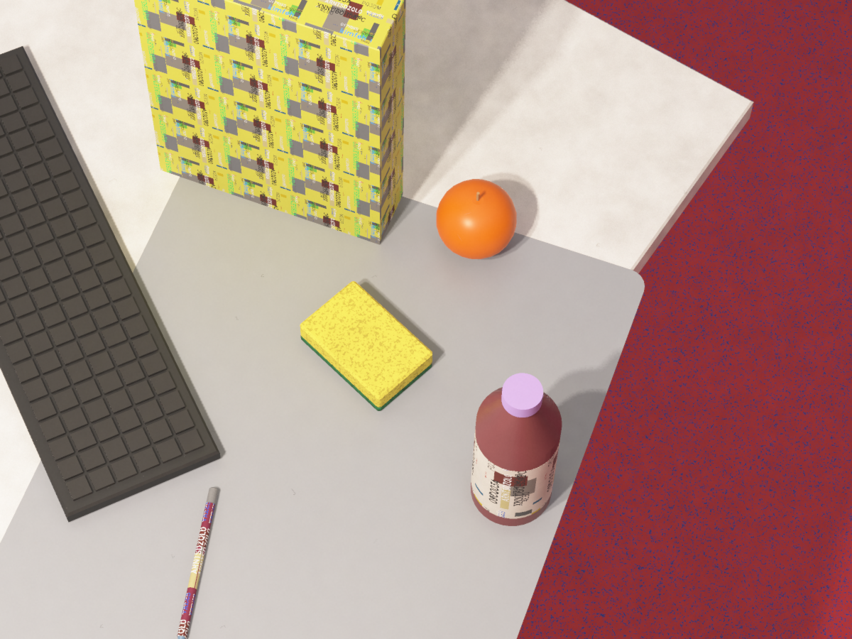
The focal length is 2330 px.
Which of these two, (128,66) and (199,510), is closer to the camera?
(199,510)

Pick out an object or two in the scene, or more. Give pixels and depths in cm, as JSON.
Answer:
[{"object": "keyboard", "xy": [80, 322], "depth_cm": 189.6}, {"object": "bottle", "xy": [515, 451], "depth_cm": 172.5}]

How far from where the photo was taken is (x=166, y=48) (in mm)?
1815

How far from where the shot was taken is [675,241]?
2.955 m

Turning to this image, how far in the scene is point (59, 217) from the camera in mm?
1947

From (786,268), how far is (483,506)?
3.951 feet

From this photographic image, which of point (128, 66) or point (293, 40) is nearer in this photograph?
point (293, 40)

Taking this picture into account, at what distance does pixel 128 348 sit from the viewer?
1.885 meters

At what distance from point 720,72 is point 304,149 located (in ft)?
4.332

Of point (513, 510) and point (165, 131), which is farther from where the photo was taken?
point (165, 131)

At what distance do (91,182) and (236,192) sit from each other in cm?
12.5

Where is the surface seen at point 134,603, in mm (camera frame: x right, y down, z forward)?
(-225, 219, 1799)

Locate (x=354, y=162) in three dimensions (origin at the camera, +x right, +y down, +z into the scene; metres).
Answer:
(-0.057, -0.125, 1.856)

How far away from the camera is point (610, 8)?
312.6cm

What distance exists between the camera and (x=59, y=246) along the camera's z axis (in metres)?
1.933

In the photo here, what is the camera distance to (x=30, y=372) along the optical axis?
6.148 feet

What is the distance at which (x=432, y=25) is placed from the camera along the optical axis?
206.5cm

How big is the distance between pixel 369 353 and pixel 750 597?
3.257ft
